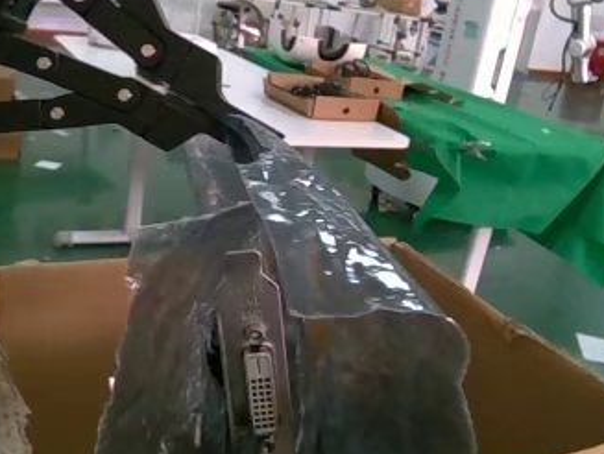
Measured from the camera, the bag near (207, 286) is 16 centimeters away.
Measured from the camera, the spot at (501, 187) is 159 centimeters away.
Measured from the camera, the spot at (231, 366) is 15 centimeters away.
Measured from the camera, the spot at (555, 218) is 168 centimeters away.
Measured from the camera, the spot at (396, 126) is 165 centimeters away.
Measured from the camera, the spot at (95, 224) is 279 centimeters away.
